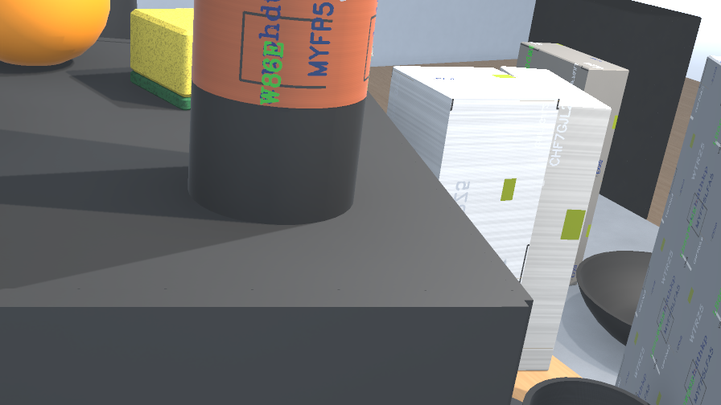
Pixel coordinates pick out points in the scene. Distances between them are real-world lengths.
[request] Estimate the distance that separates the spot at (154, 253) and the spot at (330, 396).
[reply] It's about 0.066 m.
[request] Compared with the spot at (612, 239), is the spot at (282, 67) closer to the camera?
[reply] Yes.
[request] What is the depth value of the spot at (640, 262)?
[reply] 0.624 m, roughly.
